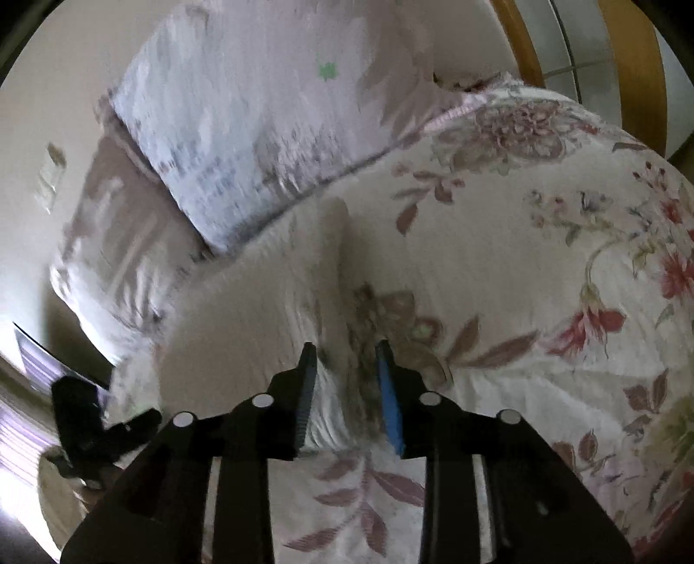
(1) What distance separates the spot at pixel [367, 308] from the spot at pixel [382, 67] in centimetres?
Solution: 27.5 cm
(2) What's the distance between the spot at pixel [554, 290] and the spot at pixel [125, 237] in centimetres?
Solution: 55.3 cm
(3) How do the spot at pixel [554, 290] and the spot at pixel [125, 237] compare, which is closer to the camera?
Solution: The spot at pixel [554, 290]
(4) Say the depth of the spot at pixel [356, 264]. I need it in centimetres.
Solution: 23.3 cm
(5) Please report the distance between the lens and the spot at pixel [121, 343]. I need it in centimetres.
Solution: 44.8 cm
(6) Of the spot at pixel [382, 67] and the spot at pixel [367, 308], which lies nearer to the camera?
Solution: The spot at pixel [367, 308]
